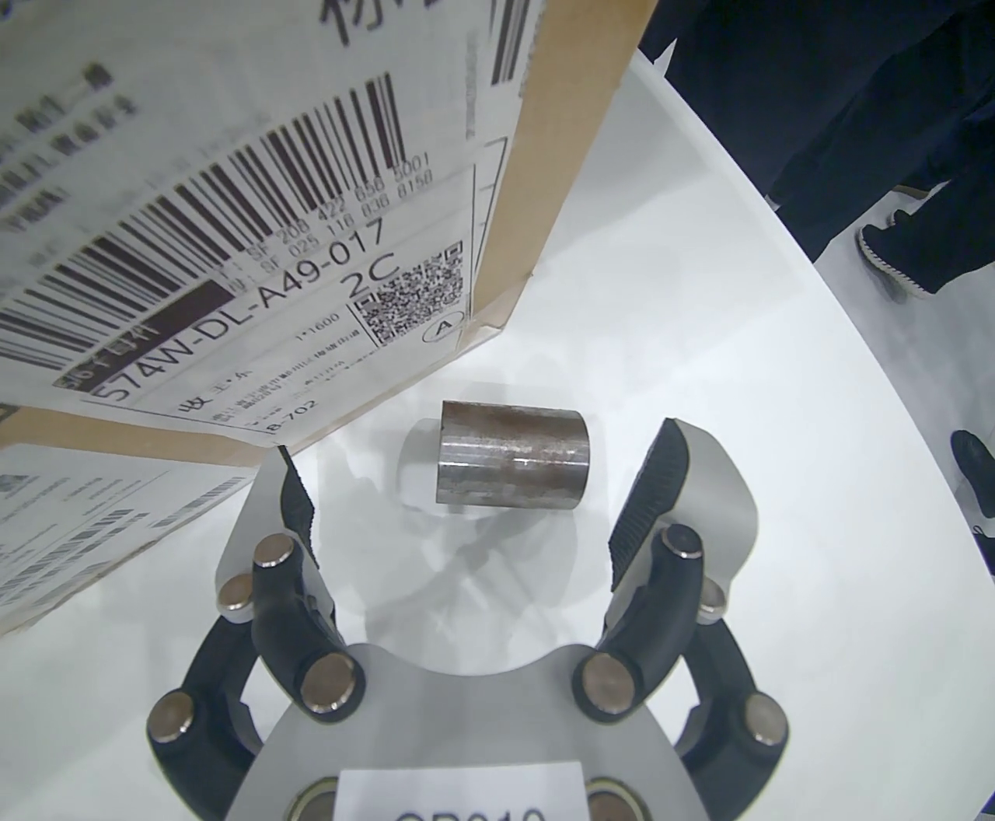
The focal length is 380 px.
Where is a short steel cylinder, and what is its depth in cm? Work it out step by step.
Pixel: (511, 454)
Edge pixels: (438, 452), (589, 462)
Apparent size = √((589 − 438)² + (462 − 452)²) = 151 px
Physical size ≈ 5.1 cm
Depth = focal length × physical size ÷ apparent size = 380 × 5.1 ÷ 151 = 12.8 cm
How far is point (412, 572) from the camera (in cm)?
14.4
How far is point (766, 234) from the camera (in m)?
0.188
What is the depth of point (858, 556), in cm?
16.4
